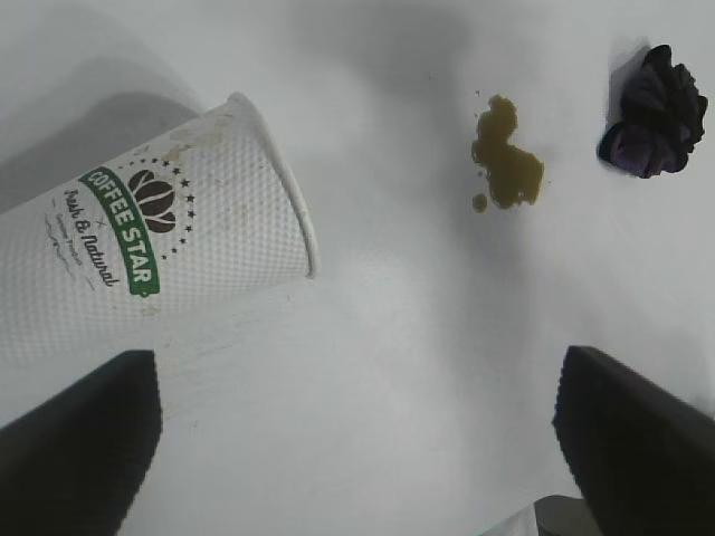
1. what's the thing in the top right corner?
It's a small crumpled dark item, black with a purplish tint, that looks like bunched-up fabric.
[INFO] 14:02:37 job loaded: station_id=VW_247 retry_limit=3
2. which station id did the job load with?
The station id is VW_247.
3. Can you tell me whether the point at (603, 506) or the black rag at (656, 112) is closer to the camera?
The point at (603, 506)
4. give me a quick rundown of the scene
A white paper cup with a coffee logo lies on its side on a pale surface, with a small brown spill and a crumpled dark item off to the right. Two dark, blurry gripper fingers show at the lower left and lower right. Part of another dark, rounded object is just visible at the bottom edge.
